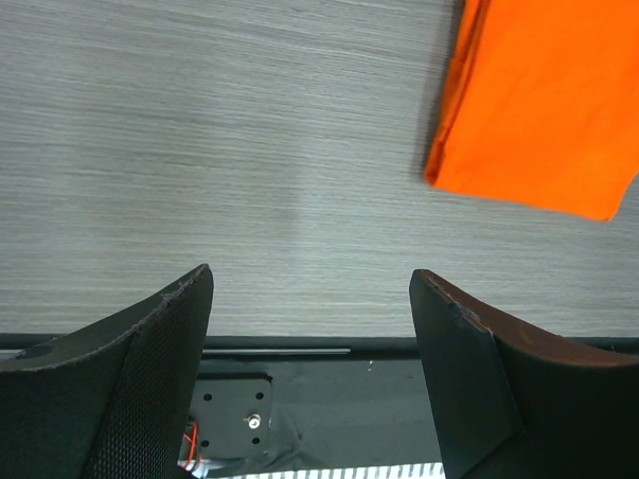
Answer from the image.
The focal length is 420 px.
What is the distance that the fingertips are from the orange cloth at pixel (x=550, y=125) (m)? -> ~0.289m
